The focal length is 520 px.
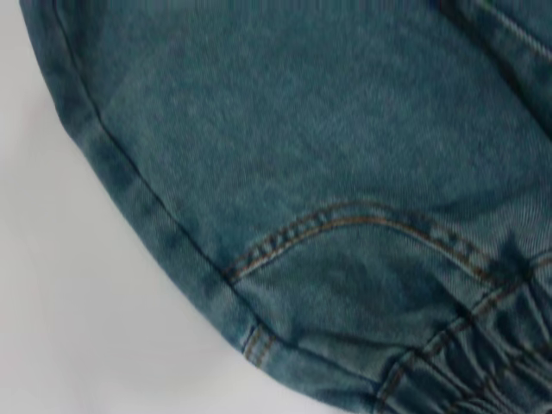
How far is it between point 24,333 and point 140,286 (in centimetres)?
6.7

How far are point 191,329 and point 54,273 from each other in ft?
0.267

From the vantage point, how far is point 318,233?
0.232 meters

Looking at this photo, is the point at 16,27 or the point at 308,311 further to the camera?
the point at 16,27

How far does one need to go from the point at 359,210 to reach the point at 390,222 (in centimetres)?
1.4

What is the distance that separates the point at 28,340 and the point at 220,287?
106 millimetres

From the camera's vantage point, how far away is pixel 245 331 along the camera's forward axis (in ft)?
0.756

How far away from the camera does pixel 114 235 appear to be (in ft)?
0.861

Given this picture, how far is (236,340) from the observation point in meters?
0.231

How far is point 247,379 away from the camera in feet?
0.753

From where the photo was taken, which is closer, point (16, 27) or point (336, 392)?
point (336, 392)

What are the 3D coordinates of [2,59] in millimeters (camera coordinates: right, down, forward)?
(-162, -86, 306)

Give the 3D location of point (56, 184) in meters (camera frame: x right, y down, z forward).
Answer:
(-0.119, -0.013, 0.279)

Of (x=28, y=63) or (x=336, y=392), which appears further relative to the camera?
(x=28, y=63)

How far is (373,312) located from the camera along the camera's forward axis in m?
0.218

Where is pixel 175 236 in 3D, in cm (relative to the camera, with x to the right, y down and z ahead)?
(-5.1, 1.4, 24.8)

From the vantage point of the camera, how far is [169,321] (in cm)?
24.5

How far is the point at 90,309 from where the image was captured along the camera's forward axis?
25.8 cm

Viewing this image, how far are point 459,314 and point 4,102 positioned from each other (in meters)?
0.266

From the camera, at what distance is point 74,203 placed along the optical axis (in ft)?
0.895

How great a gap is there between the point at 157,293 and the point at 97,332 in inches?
1.39
